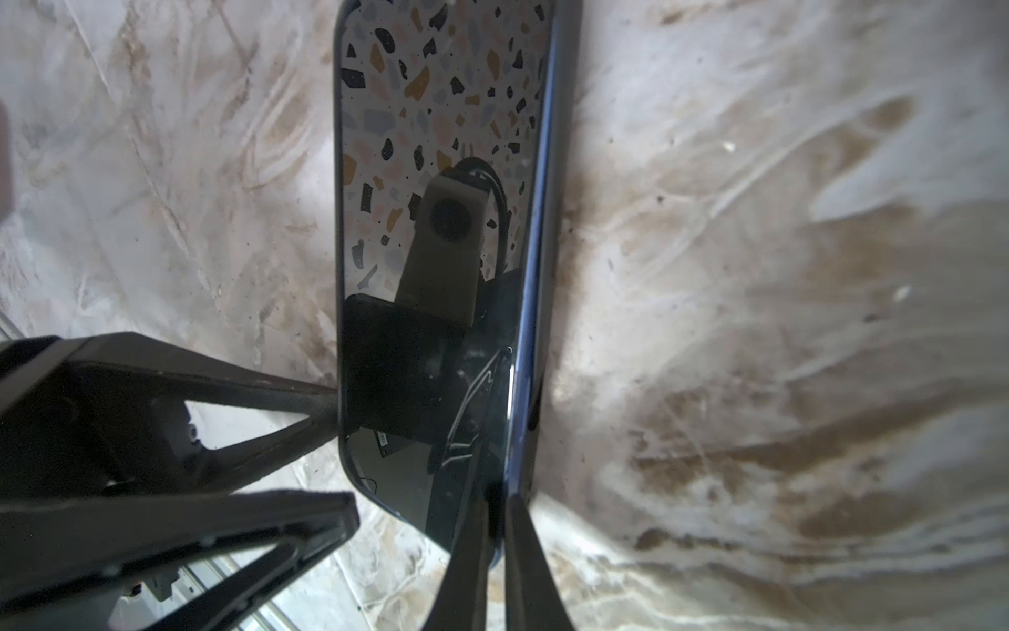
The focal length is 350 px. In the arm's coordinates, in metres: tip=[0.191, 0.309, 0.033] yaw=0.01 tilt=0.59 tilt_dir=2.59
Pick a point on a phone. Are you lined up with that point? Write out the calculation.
Phone: pixel (453, 77)
Where the gripper would land: (505, 500)
Offset right in the image ≈ -0.015 m
Offset up in the image ≈ 0.106 m
Image right, in the arm's axes = (cos(yaw), sin(yaw)) = (cos(0.01), sin(0.01)) = (1.000, 0.010)
Image up, in the arm's axes = (-sin(yaw), cos(yaw)) = (-0.010, 1.000)
Move = offset right × image right + offset up × image up = -0.015 × (1.000, 0.010) + 0.106 × (-0.010, 1.000) = (-0.016, 0.106) m
Goal = tip + move = (0.191, 0.309) + (-0.016, 0.106) = (0.175, 0.415) m
Length of the move = √((-0.016)² + 0.106²) = 0.107 m
Lined up (within 0.02 m)? 0.107 ≥ 0.02, so no
